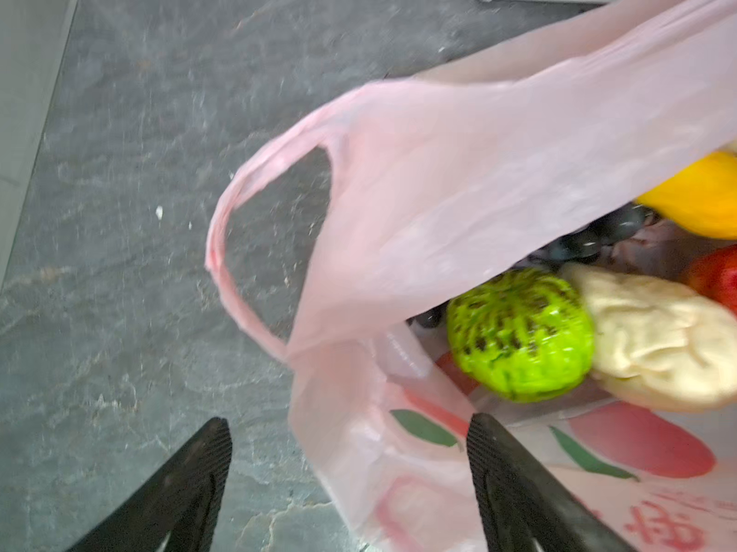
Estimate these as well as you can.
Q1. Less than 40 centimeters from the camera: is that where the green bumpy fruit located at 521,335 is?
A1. yes

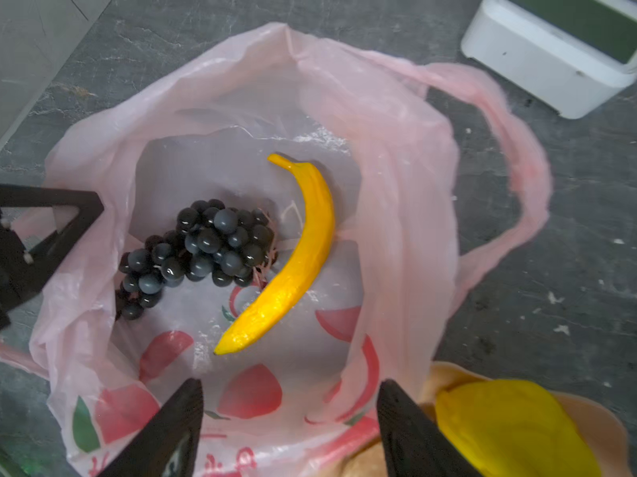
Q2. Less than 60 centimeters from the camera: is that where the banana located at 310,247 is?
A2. yes

